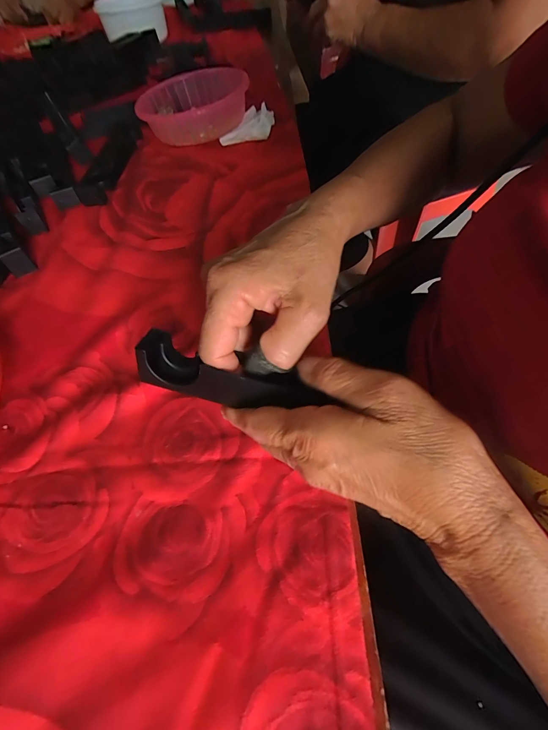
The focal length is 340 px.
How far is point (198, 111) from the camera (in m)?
0.490
